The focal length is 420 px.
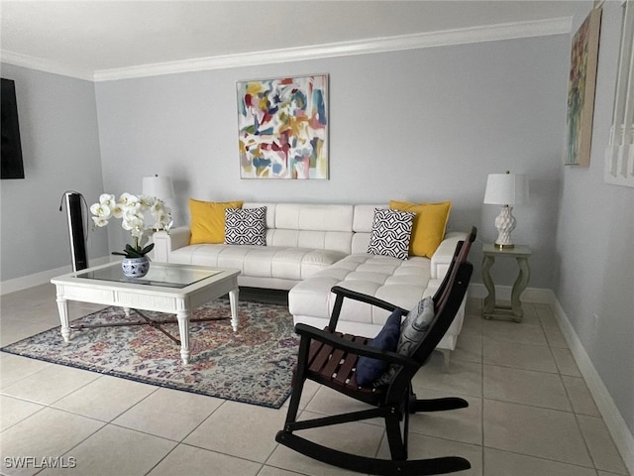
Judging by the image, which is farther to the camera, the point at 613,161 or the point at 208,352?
the point at 208,352

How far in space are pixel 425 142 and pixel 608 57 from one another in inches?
68.9

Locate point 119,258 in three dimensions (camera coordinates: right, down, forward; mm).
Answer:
(-2578, 265, 5520)

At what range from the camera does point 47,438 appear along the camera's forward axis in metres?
1.97

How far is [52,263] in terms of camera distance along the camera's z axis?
15.7 feet

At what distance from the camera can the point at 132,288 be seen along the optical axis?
2.73m

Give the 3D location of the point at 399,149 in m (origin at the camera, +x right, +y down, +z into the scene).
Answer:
(0.80, -0.86, 4.08)

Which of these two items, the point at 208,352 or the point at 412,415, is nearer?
the point at 412,415

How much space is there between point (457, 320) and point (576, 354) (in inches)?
34.1

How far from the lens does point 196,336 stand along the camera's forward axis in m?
3.10

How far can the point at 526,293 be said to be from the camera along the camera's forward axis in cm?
384

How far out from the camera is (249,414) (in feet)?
7.02

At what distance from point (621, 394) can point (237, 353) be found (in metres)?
2.11

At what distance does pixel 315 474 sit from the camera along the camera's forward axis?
1.73 m

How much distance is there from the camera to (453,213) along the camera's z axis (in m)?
3.99

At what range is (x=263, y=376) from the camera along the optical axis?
251cm

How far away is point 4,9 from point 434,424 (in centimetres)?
392

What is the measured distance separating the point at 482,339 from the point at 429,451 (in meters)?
1.37

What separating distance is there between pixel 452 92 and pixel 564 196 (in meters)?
1.32

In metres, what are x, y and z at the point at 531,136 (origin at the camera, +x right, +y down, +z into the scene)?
(1.87, -0.88, 3.69)

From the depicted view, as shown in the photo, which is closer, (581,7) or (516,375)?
(516,375)

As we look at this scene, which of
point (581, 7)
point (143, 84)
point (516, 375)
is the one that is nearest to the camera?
point (516, 375)

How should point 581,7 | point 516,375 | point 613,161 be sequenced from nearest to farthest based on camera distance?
point 613,161 → point 516,375 → point 581,7
